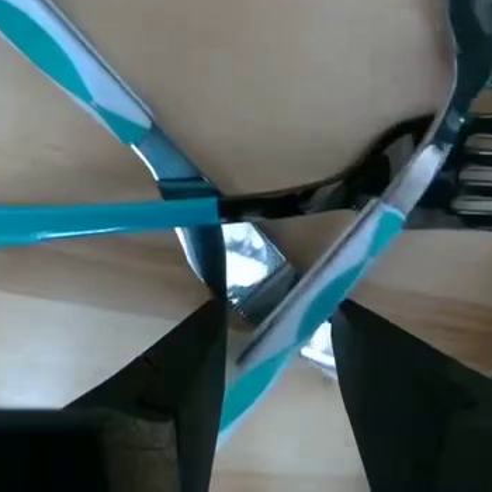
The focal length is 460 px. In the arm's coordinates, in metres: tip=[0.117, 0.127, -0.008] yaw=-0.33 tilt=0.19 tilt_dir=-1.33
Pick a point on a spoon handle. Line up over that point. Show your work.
Spoon handle: at (316, 290)
Where the gripper would land: (283, 318)
Error right in the image: about 0.005 m
Error up in the image: about 0.012 m
Image right, in the arm's axes = (cos(yaw), sin(yaw)) = (cos(-0.33), sin(-0.33)) = (0.946, -0.324)
Image up, in the arm's axes = (-sin(yaw), cos(yaw)) = (0.324, 0.946)
Move = error right * image right + error up * image up = 0.005 * (0.946, -0.324) + 0.012 * (0.324, 0.946) = (0.009, 0.010) m
Goal = tip + move = (0.117, 0.127) + (0.009, 0.010) = (0.126, 0.137) m
Distance to move = sqrt(0.009^2 + 0.010^2) = 0.013 m
Lined up to begin with (within 0.02 m)? 0.013 < 0.02, so yes
